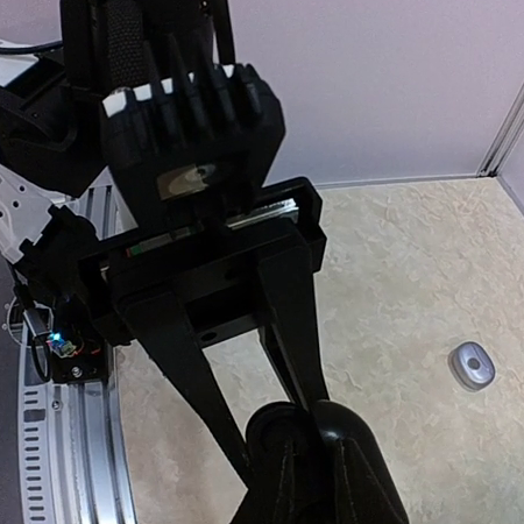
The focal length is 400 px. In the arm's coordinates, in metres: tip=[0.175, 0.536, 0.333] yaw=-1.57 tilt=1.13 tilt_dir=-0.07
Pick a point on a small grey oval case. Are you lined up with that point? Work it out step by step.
Small grey oval case: at (473, 368)
Going straight down, the gripper lands at: (267, 510)
Offset right in the image ~ 0.242 m
Offset up in the image ~ 0.151 m
Image right, in the arm's axes = (cos(yaw), sin(yaw)) = (cos(-1.57), sin(-1.57)) = (0.001, -1.000)
Image up, in the arm's axes = (-sin(yaw), cos(yaw)) = (1.000, 0.001)
Move = offset right * image right + offset up * image up = 0.242 * (0.001, -1.000) + 0.151 * (1.000, 0.001) = (0.151, -0.242) m
New position = tip + move = (0.175, 0.536) + (0.151, -0.242) = (0.326, 0.294) m
Length of the move = sqrt(0.151**2 + (-0.242)**2) = 0.285 m
Lined up (within 0.02 m)? 0.285 >= 0.02, so no
